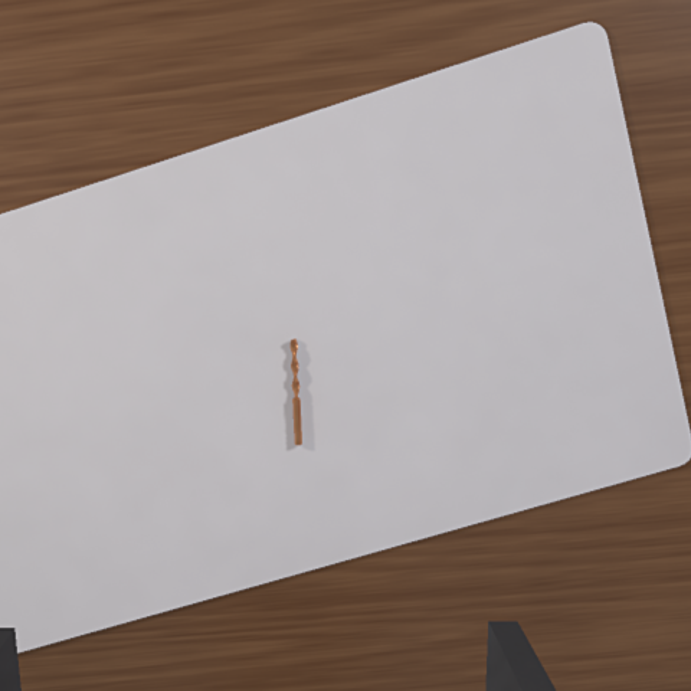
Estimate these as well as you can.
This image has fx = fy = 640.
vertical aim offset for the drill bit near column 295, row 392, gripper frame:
0.7 cm up
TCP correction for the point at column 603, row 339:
15.1 cm to the right / 3.3 cm up
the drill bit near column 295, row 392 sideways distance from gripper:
0.8 cm to the right
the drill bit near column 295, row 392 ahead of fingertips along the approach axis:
18.3 cm
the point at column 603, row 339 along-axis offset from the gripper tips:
18.5 cm
